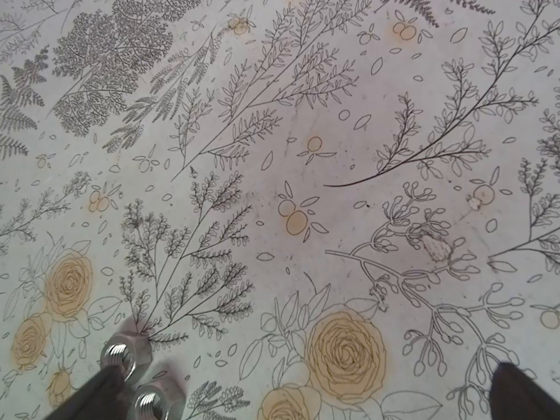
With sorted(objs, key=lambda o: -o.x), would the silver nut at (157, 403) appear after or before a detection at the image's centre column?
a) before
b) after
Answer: b
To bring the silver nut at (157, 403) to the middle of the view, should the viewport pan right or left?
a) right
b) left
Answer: b
